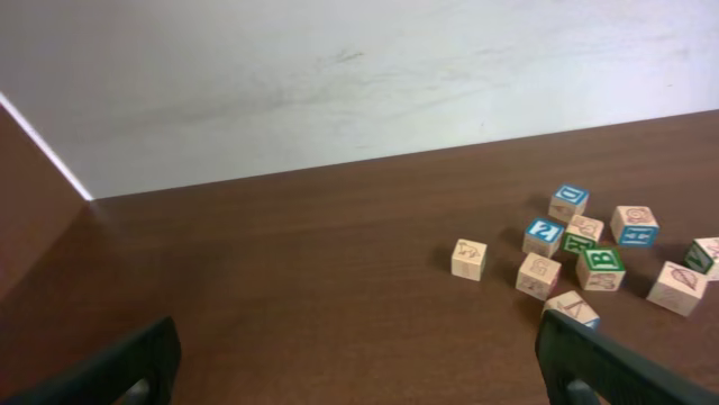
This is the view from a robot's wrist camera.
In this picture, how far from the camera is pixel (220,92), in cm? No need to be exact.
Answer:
Close to 54 centimeters.
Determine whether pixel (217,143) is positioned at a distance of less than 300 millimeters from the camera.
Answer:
no
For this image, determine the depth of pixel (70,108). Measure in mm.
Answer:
Maybe 557 millimeters.
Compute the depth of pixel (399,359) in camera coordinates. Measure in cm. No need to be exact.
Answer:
Maybe 34 centimeters.
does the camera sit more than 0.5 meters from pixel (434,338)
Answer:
no
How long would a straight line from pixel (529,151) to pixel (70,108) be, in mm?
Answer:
My estimate is 709 millimeters.
